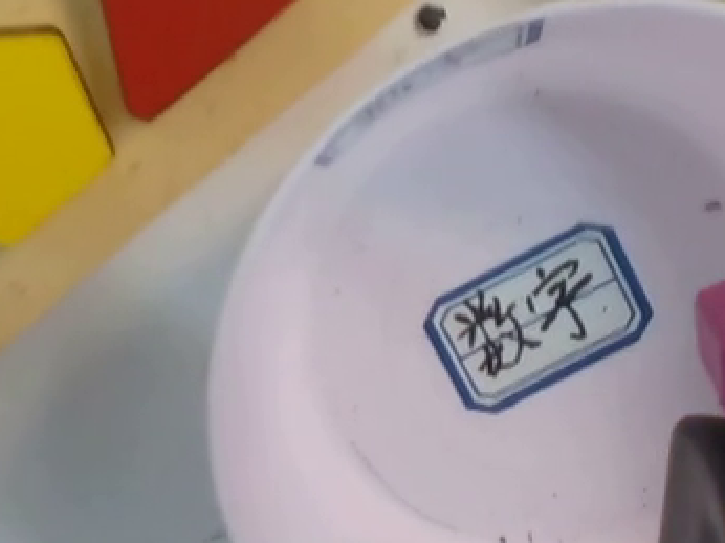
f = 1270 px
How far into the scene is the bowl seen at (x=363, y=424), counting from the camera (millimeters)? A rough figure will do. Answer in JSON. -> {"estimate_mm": 231}
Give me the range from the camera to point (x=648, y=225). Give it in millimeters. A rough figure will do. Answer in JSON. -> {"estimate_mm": 227}
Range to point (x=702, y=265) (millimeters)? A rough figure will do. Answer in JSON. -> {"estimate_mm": 229}
